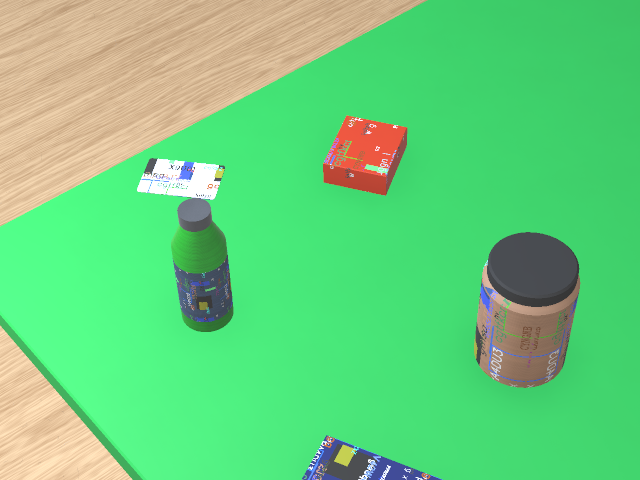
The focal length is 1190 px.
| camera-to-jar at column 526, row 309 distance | 100.6 cm |
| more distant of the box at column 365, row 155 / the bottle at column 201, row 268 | the box |
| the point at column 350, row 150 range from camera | 127.2 cm |
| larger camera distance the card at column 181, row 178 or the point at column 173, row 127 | the point at column 173, row 127 |
